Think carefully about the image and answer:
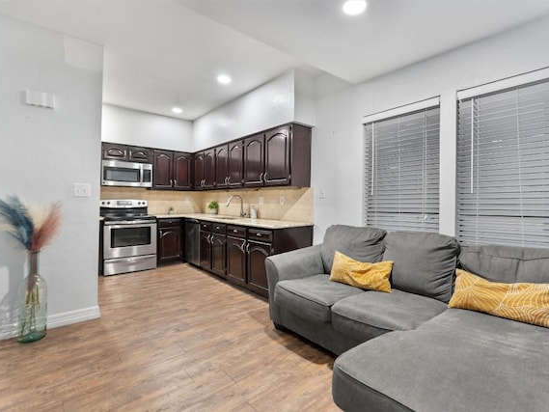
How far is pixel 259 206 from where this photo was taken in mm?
4595

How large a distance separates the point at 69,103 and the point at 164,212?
3134 millimetres

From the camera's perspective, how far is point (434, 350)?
1270 millimetres

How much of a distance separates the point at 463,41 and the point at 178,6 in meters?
2.32

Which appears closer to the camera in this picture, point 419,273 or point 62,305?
point 419,273

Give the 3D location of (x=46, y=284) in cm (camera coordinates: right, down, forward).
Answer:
(-201, 69, 263)

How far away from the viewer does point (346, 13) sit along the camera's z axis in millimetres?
1969

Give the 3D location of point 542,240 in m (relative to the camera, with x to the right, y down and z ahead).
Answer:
(1.97, 0.26, 2.01)

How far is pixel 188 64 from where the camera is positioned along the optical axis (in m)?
3.29

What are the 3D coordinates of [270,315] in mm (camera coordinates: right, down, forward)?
(-29, 975, 2562)

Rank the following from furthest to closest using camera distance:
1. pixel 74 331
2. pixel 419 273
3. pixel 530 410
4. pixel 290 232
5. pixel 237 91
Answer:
pixel 237 91 > pixel 290 232 > pixel 74 331 > pixel 419 273 > pixel 530 410

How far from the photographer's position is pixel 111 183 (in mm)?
4727

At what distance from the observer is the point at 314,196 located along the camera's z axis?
12.0 ft

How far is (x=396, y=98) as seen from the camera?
2826mm

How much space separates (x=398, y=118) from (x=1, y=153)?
3.56 metres

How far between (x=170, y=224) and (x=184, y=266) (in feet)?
2.57

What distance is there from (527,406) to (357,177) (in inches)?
96.0

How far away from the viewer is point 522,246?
6.56 ft

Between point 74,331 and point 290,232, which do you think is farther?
point 290,232

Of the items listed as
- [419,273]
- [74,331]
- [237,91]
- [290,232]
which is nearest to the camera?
[419,273]

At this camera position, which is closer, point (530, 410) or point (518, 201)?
point (530, 410)

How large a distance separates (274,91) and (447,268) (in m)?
2.80

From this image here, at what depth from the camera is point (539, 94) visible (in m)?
2.02
